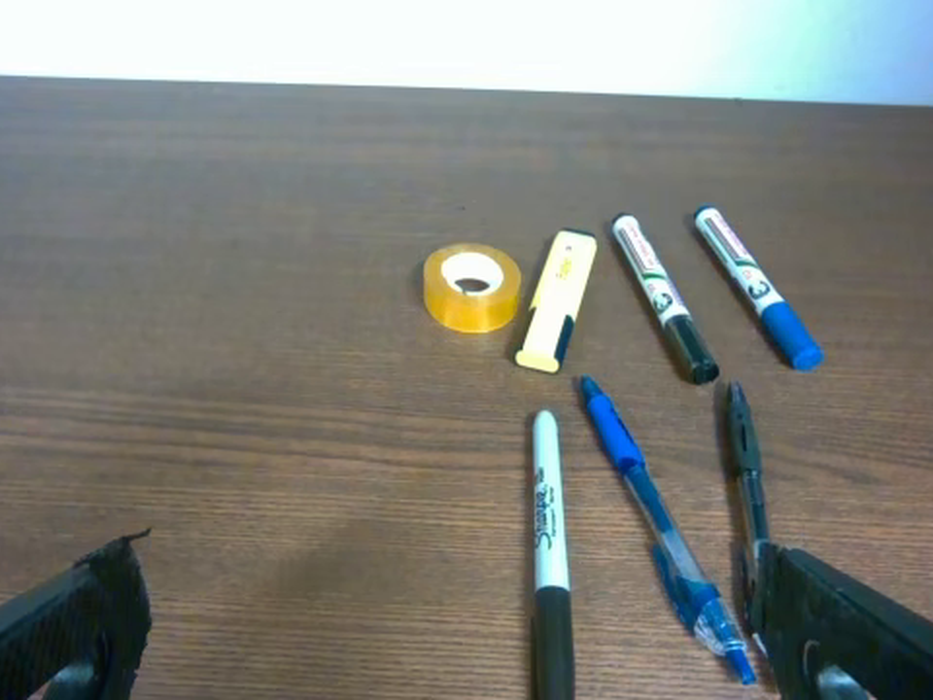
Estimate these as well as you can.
If a robot used the Sharpie at pixel [549, 547]'s position as its estimate of where the black pen at pixel [741, 459] is, which way would that estimate be off in the image, right or left?
Answer: left
Swinging the camera left or right: which one points it more away from the black pen at pixel [741, 459]?
Answer: left
